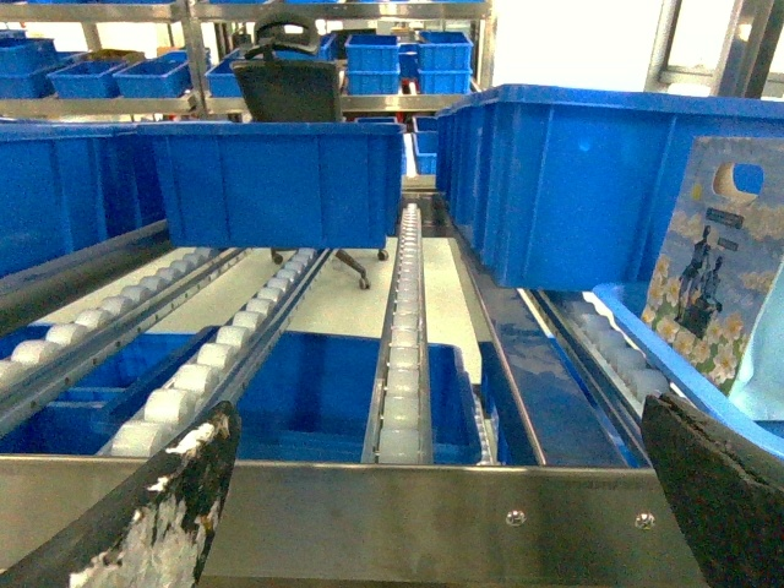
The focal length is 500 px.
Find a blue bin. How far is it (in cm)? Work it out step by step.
Position in the image: (316, 184)
Opposite edges: (161, 184), (399, 186)
Apparent size = √((399 − 161)² + (186 − 184)²) = 238 px
Physical size ≈ 31.9 cm
Distance = focal length × physical size ÷ apparent size = 500 × 31.9 ÷ 238 = 67.0 cm
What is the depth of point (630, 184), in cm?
41.8
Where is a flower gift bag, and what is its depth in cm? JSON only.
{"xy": [708, 305], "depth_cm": 30.0}
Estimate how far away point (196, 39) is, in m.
2.029
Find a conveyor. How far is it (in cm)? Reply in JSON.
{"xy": [559, 502], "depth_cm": 21.5}
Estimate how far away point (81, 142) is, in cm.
59.8
